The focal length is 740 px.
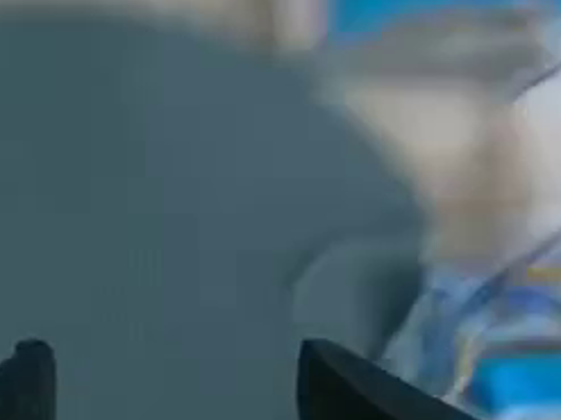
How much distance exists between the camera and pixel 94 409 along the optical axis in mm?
275

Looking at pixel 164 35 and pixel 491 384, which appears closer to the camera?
pixel 164 35

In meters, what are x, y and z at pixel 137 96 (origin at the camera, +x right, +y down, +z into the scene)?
(-0.053, -0.042, 0.274)

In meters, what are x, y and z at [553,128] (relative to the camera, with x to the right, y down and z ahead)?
(0.117, -0.035, 0.360)

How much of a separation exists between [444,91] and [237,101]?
9.3 centimetres

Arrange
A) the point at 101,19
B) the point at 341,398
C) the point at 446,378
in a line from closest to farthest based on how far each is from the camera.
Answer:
the point at 341,398 → the point at 101,19 → the point at 446,378

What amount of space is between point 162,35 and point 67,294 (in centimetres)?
10.3

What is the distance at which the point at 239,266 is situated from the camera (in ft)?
0.98

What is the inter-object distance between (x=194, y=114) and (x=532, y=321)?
17.4 centimetres

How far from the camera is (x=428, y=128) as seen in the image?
1.089 feet

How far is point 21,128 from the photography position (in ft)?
0.84

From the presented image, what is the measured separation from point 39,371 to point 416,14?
268mm

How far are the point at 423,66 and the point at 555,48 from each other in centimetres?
6.7

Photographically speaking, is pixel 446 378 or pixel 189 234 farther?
pixel 446 378

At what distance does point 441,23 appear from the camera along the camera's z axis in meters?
0.33

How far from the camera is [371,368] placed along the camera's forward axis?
101 millimetres

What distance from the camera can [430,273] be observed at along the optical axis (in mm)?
339

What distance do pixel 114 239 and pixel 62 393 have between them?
62 mm

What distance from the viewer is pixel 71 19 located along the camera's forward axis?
10.26 inches

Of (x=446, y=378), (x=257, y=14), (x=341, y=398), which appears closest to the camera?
(x=341, y=398)

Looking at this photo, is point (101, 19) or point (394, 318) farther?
point (394, 318)

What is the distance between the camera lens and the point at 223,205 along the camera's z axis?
29.3 cm

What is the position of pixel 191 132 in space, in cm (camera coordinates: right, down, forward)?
(-3.4, -2.9, 28.4)
